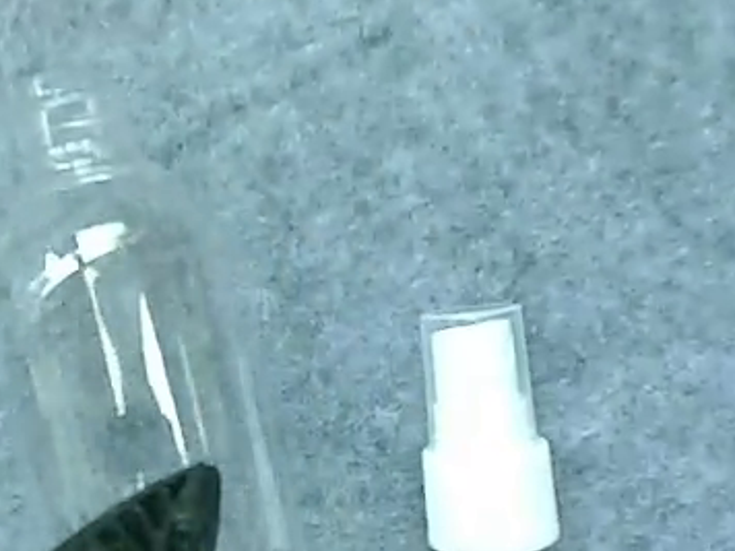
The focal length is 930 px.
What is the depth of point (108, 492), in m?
0.174
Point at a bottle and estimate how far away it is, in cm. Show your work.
Position in the image: (104, 256)
Endpoints: (37, 460), (253, 397)
Size in the image = √((253 − 37)² + (460 − 397)²) = 225 px
Actual size ≈ 4.2 cm
Depth = focal length × actual size ÷ size in the image = 930 × 4.2 ÷ 225 = 17.4 cm
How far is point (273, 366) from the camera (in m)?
0.170
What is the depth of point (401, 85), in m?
0.163
